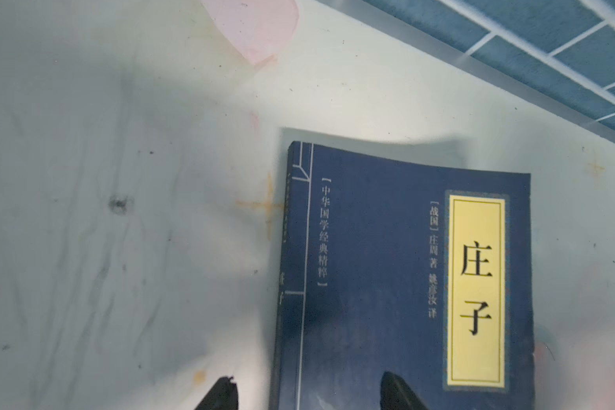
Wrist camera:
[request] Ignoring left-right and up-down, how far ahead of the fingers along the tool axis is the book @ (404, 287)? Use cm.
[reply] About 4.3 cm.
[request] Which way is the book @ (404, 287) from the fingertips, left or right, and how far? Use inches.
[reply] Right: 1.9 in.
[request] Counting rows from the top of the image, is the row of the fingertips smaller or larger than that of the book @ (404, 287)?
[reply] Larger.
